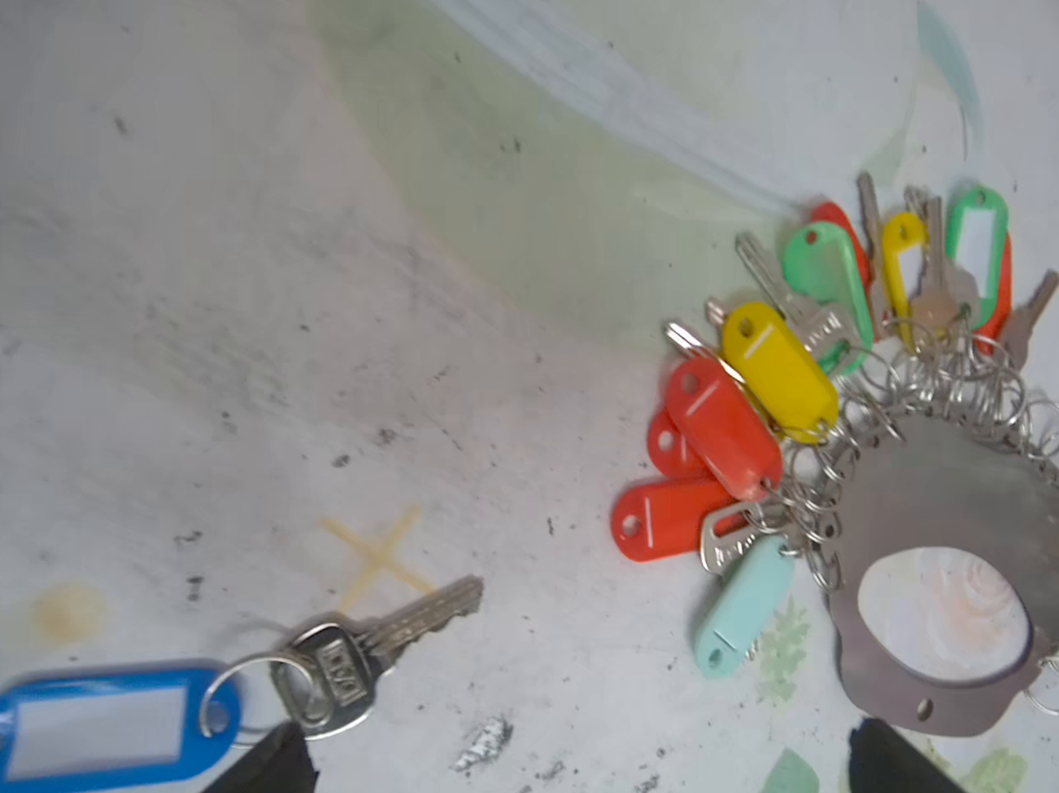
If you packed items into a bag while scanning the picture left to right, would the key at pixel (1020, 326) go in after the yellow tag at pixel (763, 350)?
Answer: yes
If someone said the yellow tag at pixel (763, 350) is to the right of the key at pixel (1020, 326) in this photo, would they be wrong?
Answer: yes
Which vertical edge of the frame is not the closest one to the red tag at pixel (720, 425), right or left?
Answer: left
